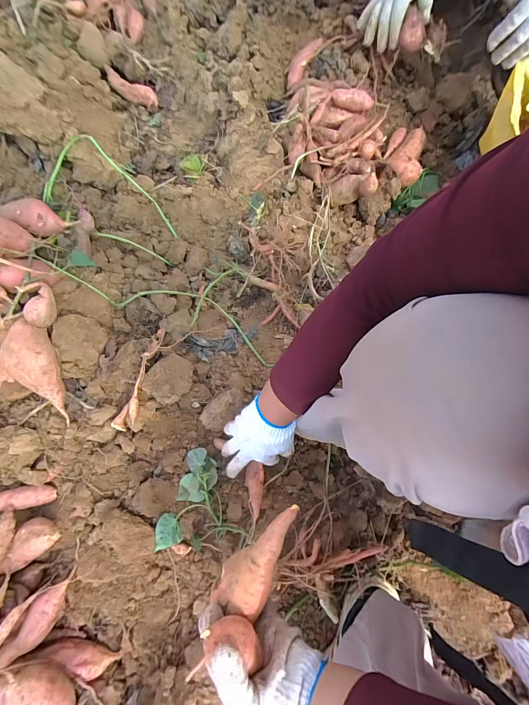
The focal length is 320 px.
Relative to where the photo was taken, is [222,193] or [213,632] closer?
[213,632]

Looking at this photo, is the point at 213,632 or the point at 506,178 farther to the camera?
the point at 213,632

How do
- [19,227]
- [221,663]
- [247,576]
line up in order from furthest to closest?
[19,227] → [247,576] → [221,663]

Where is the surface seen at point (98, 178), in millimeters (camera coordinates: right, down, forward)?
(-352, -370, 688)

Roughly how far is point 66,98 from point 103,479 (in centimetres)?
86.7

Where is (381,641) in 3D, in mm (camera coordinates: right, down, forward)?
(170, 418, 444)

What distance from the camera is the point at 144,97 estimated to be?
2.700ft

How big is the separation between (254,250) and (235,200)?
0.15 meters

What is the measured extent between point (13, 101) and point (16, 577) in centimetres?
79.8

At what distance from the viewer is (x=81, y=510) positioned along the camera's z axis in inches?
20.95

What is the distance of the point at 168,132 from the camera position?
825 mm

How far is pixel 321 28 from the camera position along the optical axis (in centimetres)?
81.2

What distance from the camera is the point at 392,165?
2.209 feet

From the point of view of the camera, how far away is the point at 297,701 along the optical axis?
27.8cm

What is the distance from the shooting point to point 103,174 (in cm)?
69.4

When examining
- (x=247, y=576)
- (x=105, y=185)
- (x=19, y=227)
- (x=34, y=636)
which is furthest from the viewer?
(x=105, y=185)

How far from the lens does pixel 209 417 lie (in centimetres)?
55.3

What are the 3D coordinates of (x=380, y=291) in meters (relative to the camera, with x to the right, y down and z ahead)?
(0.102, -0.053, 0.273)

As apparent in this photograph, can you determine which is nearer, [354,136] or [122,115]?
[354,136]

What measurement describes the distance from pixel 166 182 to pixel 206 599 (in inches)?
33.11

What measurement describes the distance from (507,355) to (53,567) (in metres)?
0.73

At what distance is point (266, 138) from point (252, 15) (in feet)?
1.19

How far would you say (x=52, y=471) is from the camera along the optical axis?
569 mm
